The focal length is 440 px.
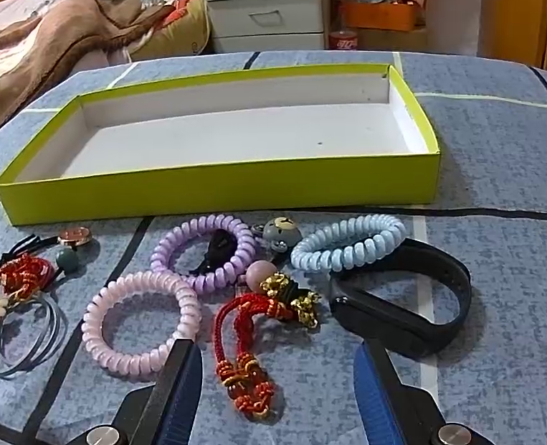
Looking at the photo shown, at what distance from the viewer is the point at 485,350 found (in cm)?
16.5

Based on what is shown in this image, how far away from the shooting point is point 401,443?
0.074m

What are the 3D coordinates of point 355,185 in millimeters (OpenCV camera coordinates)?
(45, -20, 237)

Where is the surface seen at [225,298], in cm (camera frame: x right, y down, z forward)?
(-2.3, 3.6, 20.4)

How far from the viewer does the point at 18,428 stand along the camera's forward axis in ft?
0.486

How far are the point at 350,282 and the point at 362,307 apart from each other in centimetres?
3.2

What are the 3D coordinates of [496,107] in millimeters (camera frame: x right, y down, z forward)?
(191, -101, 337)

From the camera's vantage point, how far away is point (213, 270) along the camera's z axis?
0.212m

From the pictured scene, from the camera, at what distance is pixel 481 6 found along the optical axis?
59.55 inches

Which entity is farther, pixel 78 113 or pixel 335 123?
pixel 78 113

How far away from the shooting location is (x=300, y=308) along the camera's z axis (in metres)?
0.183

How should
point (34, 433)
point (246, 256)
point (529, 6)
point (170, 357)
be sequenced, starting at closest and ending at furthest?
1. point (170, 357)
2. point (34, 433)
3. point (246, 256)
4. point (529, 6)

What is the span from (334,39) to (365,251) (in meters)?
1.486

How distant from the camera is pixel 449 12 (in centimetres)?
159.9

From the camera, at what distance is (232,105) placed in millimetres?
362

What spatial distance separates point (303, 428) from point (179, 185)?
0.482 ft

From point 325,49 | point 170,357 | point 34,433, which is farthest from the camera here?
point 325,49

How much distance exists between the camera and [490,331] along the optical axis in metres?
0.173

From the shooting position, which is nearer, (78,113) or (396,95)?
(396,95)

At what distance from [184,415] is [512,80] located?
1.420 ft

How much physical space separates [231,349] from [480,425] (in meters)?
0.106

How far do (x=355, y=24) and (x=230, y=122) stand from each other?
1393 millimetres

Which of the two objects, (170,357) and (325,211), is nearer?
(170,357)
